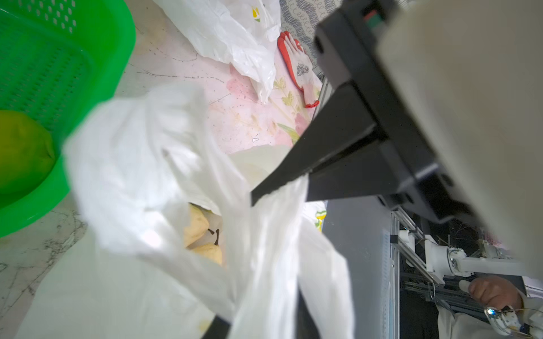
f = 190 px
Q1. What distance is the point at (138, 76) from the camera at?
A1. about 0.298 m

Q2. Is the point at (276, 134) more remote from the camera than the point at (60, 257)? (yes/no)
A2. yes

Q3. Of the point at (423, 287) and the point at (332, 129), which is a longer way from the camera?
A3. the point at (423, 287)

